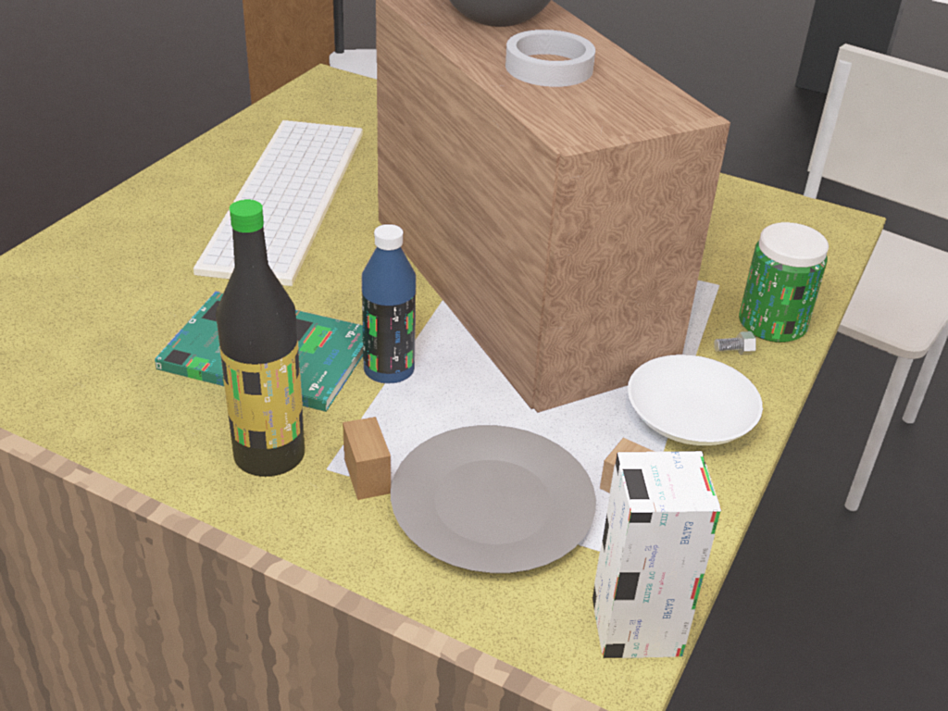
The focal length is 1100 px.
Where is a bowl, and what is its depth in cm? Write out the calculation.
Pixel: (694, 399)
Edges: (628, 384), (759, 416)
Span in the image = √((759 − 628)² + (416 − 384)²) = 135 px
Actual span ≈ 14.9 cm
Distance from the camera = focal length × actual span / span in the image = 1100 × 14.9 / 135 = 121.4 cm
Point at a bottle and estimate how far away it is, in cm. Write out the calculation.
Pixel: (259, 354)
Edges: (219, 340), (296, 335)
Span in the image = √((296 − 219)² + (340 − 335)²) = 77 px
Actual span ≈ 7.3 cm
Distance from the camera = focal length × actual span / span in the image = 1100 × 7.3 / 77 = 104.3 cm
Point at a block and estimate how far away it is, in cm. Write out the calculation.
Pixel: (367, 457)
Edges: (360, 419), (375, 496)
Span in the image = √((375 − 360)² + (496 − 419)²) = 78 px
Actual span ≈ 8.1 cm
Distance from the camera = focal length × actual span / span in the image = 1100 × 8.1 / 78 = 114.2 cm
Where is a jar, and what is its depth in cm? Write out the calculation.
Pixel: (783, 282)
Edges: (769, 341), (798, 224)
Span in the image = √((798 − 769)² + (341 − 224)²) = 121 px
Actual span ≈ 14.7 cm
Distance from the camera = focal length × actual span / span in the image = 1100 × 14.7 / 121 = 133.6 cm
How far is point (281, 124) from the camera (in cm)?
174.7
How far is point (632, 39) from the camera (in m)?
4.560
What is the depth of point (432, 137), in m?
1.308
